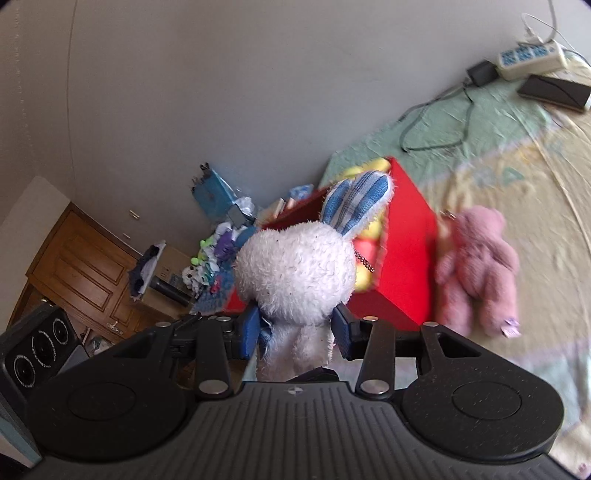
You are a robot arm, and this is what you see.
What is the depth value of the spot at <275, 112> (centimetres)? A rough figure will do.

77 cm

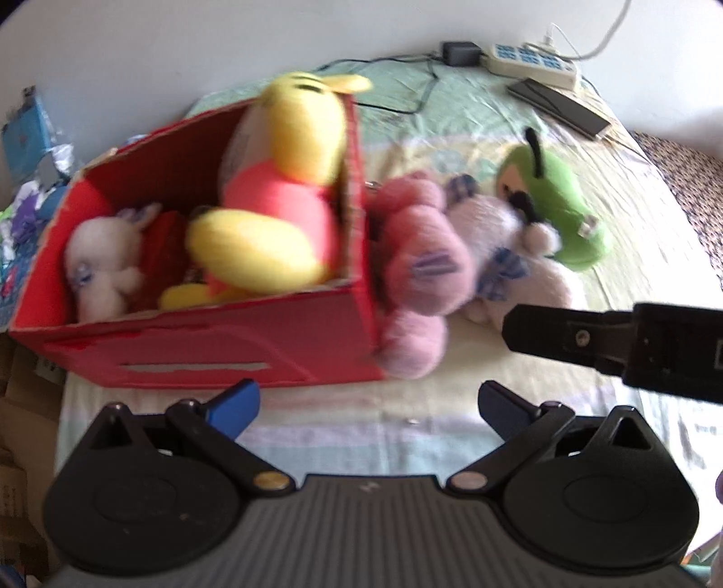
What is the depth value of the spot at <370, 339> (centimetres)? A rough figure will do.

17 cm

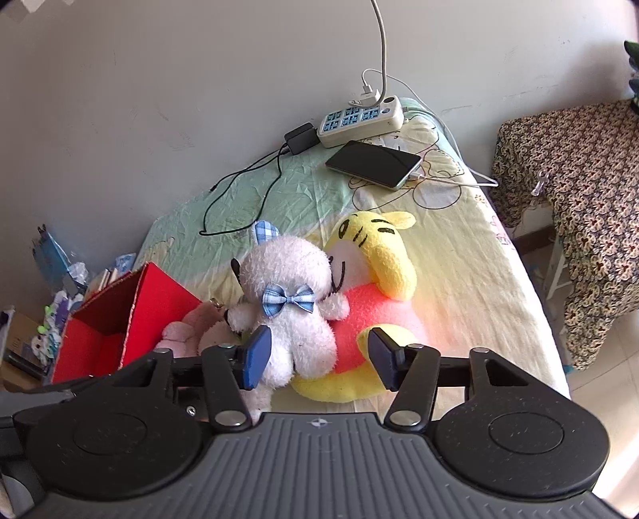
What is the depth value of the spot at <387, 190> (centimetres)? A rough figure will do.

41 cm

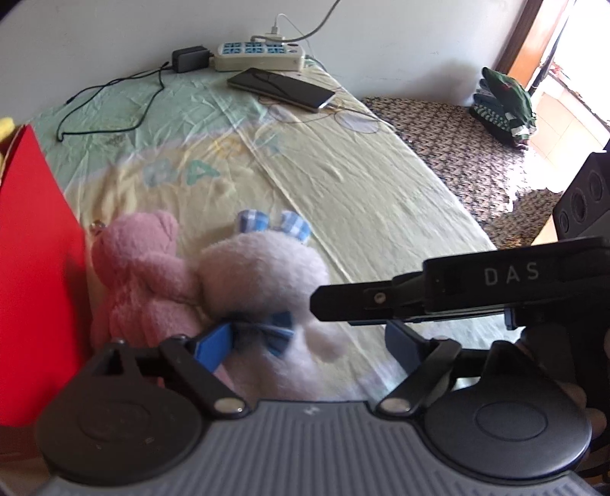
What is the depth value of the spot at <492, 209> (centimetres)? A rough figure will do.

54 cm

